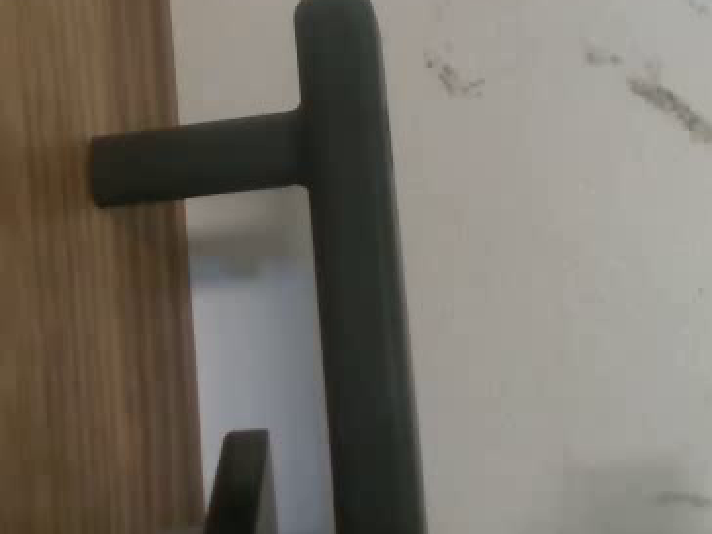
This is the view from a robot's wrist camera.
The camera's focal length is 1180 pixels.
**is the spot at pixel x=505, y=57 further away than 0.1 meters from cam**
Yes

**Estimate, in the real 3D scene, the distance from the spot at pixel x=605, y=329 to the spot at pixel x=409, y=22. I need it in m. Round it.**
Approximately 0.08 meters

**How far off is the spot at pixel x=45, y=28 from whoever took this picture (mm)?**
Approximately 201 millimeters

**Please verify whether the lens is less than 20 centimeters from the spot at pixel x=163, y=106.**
No

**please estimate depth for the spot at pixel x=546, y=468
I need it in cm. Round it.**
Approximately 26 centimeters

